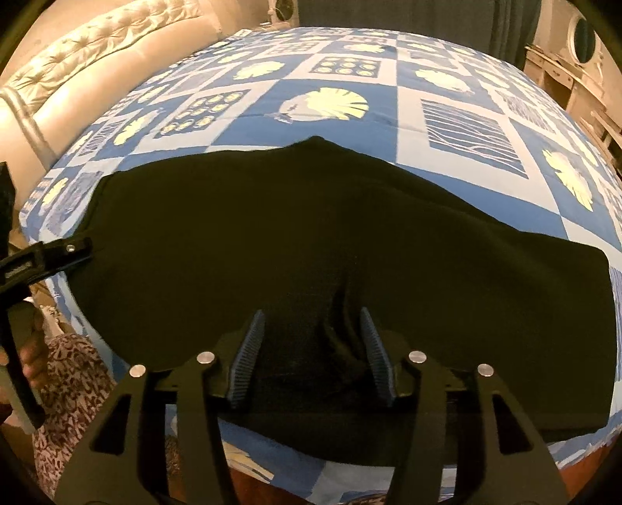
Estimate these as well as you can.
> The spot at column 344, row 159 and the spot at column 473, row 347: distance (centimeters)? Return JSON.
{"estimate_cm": 17}
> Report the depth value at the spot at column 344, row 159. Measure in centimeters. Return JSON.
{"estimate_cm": 19}
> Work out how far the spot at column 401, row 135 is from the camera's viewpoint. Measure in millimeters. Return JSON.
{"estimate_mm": 245}
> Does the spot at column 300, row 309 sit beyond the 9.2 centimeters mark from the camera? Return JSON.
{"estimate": true}
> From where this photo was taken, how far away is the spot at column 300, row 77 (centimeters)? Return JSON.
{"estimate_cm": 39}
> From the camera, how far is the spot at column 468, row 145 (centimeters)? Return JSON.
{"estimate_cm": 23}
